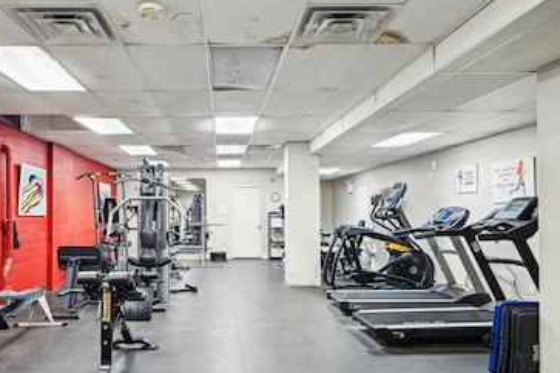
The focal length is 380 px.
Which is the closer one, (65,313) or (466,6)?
(466,6)

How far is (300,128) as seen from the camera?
220 inches

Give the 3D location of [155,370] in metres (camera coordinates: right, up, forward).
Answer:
(-1.01, -1.47, 2.83)

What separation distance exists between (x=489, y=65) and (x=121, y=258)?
3.55 metres

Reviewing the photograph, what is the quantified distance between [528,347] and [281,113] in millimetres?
3209

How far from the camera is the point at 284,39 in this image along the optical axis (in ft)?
8.96

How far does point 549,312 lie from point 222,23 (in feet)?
9.30

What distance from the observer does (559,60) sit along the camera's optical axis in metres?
2.82

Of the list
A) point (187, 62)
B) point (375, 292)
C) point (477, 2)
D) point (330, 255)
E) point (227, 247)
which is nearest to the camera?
point (477, 2)

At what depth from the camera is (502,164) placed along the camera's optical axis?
5734mm

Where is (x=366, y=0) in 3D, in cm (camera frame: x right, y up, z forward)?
(45, 103, 234)

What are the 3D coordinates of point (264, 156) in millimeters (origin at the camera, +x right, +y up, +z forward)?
(-398, 583, 7991)

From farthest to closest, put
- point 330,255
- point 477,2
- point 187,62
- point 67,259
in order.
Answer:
point 330,255 > point 67,259 > point 187,62 > point 477,2

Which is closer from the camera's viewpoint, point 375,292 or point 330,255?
point 375,292

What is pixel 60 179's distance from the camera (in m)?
5.94

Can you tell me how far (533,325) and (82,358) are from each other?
11.4ft

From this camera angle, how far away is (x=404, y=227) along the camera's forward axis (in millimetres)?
6224

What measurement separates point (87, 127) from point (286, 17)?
354 cm

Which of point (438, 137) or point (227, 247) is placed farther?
point (227, 247)

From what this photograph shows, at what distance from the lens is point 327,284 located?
6.70 m

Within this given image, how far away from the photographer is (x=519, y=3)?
2254 mm

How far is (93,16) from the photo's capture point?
225cm

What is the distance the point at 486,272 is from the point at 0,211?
551 cm
